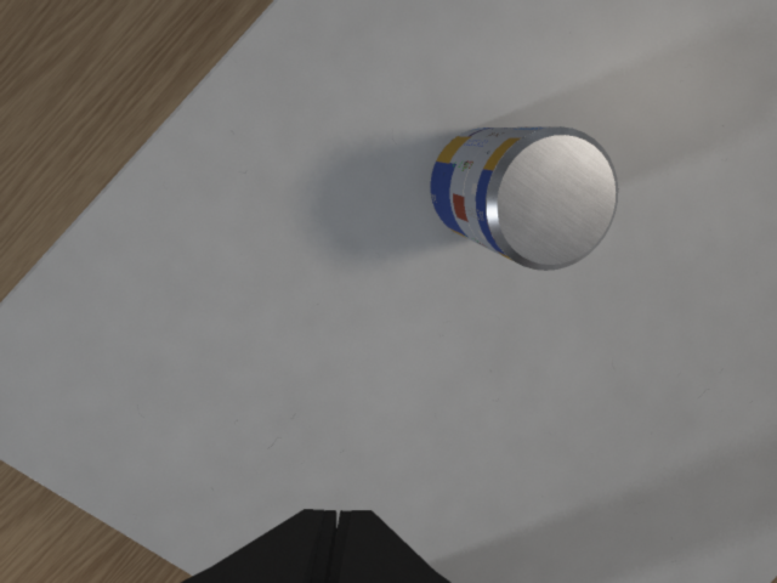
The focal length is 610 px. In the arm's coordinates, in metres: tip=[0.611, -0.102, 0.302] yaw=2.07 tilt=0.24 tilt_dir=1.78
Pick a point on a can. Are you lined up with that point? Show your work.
Can: pixel (527, 192)
Spot straight below the gripper: (276, 256)
Error right in the picture ≈ 0.121 m
Error up in the picture ≈ 0.051 m
Picture right, in the arm's axes = (cos(yaw), sin(yaw)) = (cos(2.07), sin(2.07)) = (-0.479, 0.878)
Picture up, in the arm's axes = (-sin(yaw), cos(yaw)) = (-0.878, -0.479)
Move = error right × picture right + error up × picture up = 0.121 × (-0.479, 0.878) + 0.051 × (-0.878, -0.479) = (-0.103, 0.082) m
New position = tip + move = (0.611, -0.102) + (-0.103, 0.082) = (0.508, -0.020) m
Length of the move = √((-0.103)² + 0.082²) = 0.132 m
Lined up (within 0.02 m)? 0.132 ≥ 0.02, so no
